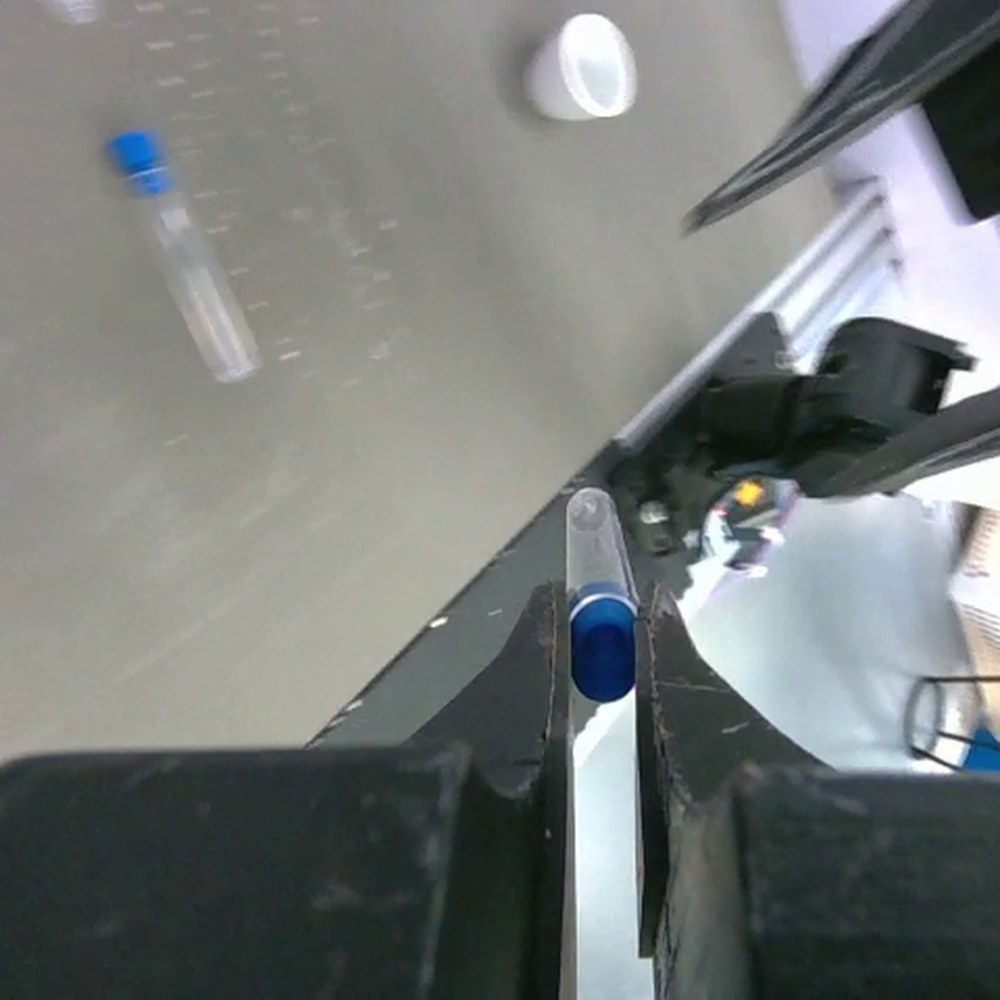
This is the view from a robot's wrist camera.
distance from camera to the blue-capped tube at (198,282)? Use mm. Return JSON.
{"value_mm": 297}
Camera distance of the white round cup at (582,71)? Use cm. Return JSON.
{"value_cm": 39}
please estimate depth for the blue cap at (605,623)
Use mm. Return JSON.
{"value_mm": 118}
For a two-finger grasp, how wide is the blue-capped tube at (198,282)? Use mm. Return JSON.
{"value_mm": 18}
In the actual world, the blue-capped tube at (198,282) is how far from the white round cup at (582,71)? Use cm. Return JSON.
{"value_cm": 21}
